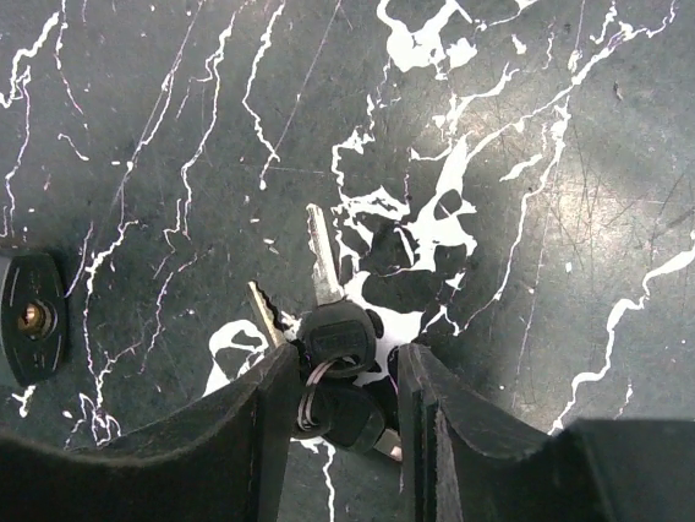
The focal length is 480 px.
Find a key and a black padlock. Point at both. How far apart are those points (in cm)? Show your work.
Key: at (338, 331), depth ≈ 14.9 cm
Black padlock: at (22, 294), depth ≈ 15.7 cm
Gap across the image ≈ 10.6 cm
Depth gap = 15.7 - 14.9 = 0.8 cm
Total distance = sqrt(gap across the image^2 + depth gap^2) = sqrt(10.6^2 + 0.8^2) = 10.6 cm
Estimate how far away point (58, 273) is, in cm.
16.9
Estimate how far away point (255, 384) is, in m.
0.105
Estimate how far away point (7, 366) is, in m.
0.157
